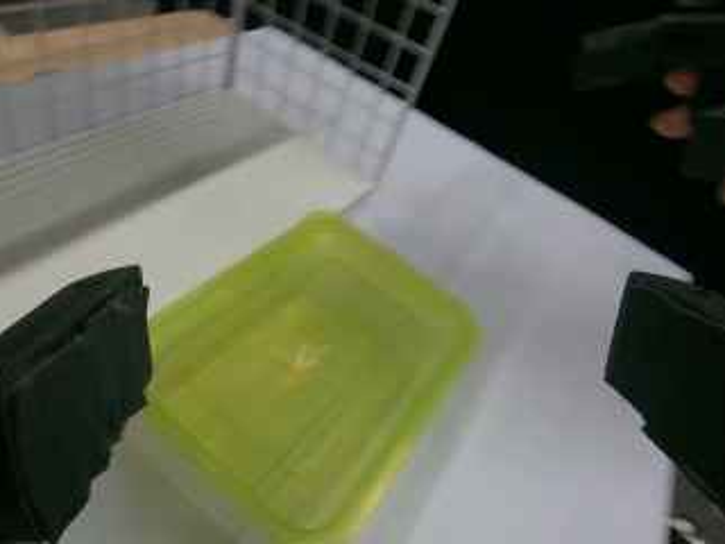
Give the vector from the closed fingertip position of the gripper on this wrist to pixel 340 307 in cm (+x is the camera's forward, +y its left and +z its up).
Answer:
(16.2, 1.5, -1.2)

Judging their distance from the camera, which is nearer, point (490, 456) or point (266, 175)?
point (490, 456)

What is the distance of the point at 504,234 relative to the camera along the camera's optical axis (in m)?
0.41

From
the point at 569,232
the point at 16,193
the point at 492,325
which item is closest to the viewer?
the point at 16,193

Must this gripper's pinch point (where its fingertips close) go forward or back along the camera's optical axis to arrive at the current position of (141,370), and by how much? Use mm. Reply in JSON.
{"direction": "back", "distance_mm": 26}

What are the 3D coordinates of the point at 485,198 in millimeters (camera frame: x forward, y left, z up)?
(440, -108, 65)

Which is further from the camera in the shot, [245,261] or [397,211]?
[397,211]

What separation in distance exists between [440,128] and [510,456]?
0.34 meters

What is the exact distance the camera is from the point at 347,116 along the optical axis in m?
0.46

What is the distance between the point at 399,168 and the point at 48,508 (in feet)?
1.29

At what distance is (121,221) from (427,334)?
18.0 cm

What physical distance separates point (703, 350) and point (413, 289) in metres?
0.19

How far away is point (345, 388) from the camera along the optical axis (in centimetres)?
25.4

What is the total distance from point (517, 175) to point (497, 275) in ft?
0.54

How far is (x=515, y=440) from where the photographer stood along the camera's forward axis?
27.1cm

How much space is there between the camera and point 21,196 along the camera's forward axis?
0.835ft

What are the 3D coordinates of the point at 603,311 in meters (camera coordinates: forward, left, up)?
(0.380, -0.181, -0.030)

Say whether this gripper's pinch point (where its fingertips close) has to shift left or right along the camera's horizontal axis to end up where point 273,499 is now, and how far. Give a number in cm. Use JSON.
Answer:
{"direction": "left", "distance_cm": 4.0}

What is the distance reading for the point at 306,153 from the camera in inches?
14.69

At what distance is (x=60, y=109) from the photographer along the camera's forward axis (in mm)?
326

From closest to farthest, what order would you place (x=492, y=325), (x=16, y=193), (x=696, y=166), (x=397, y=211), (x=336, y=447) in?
(x=696, y=166) < (x=336, y=447) < (x=16, y=193) < (x=492, y=325) < (x=397, y=211)

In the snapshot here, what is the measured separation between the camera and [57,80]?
35.2cm

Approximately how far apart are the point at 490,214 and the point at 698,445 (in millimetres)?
359

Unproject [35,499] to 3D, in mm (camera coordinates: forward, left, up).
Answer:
(58, 41, -28)

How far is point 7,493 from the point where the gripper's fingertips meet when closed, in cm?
7.6

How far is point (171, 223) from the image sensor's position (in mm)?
278
